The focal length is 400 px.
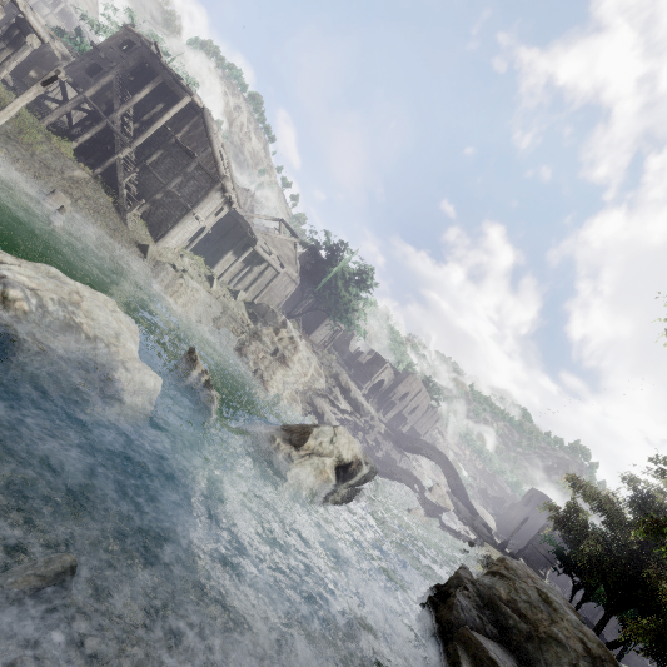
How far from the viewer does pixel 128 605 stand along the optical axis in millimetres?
6462

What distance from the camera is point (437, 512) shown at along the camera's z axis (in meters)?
43.3

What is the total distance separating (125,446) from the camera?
10904 millimetres

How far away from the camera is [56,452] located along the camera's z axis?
28.1 feet

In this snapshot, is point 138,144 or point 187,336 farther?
point 138,144

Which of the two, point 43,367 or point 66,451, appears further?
point 43,367

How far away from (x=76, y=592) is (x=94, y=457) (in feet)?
12.6

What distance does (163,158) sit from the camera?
28334 millimetres

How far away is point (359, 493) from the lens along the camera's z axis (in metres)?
23.7

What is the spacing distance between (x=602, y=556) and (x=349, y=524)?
14.4 m

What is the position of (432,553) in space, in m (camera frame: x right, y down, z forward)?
(5.97, 13.21, 25.14)

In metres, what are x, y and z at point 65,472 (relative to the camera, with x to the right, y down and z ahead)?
(-5.43, 2.78, 8.36)

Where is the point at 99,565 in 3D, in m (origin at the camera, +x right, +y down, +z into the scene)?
(-3.88, 3.80, 6.94)

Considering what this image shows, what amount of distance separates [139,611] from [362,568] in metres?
11.3

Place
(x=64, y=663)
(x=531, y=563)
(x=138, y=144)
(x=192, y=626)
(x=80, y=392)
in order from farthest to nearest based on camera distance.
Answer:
(x=531, y=563), (x=138, y=144), (x=80, y=392), (x=192, y=626), (x=64, y=663)

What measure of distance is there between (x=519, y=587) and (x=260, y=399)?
16479mm

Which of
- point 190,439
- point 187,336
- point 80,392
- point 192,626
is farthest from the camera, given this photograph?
point 187,336

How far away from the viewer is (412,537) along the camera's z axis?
25.5 metres

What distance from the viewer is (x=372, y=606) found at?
44.2 feet

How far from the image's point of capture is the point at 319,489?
1786 centimetres

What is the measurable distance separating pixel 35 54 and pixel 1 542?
45.9 meters

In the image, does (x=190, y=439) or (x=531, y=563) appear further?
(x=531, y=563)

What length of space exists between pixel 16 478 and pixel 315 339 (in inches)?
2048
